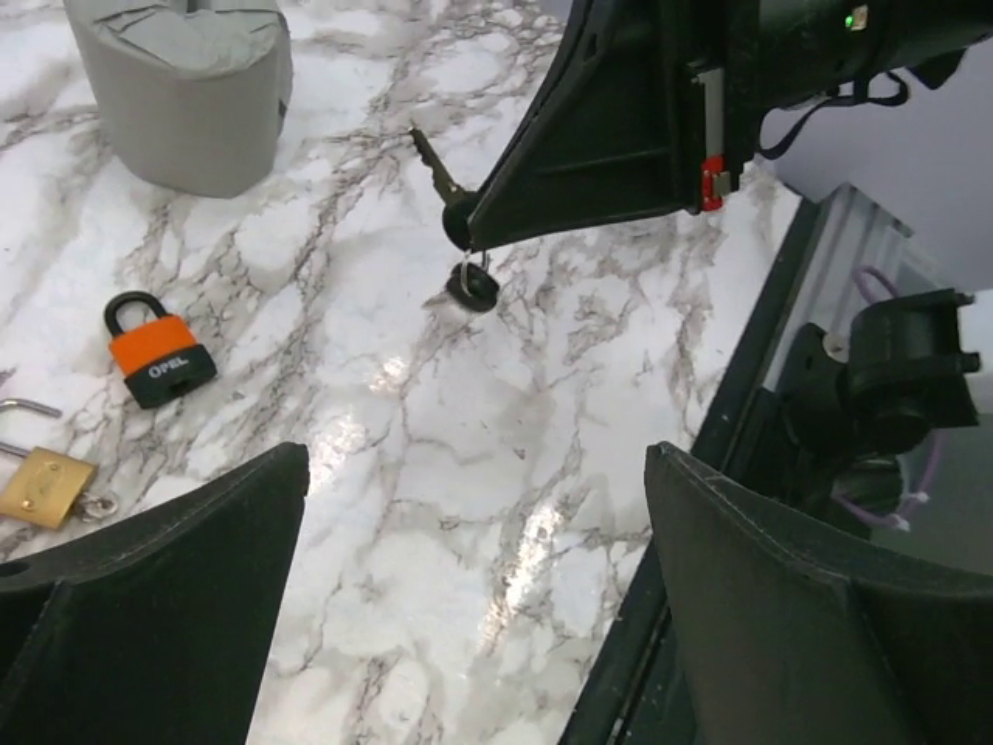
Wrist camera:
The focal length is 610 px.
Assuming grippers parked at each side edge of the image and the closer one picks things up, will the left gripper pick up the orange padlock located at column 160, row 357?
yes

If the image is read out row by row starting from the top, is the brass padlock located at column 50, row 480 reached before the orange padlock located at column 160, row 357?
no

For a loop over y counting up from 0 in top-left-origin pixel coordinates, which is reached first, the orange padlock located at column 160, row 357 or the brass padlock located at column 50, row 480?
the orange padlock

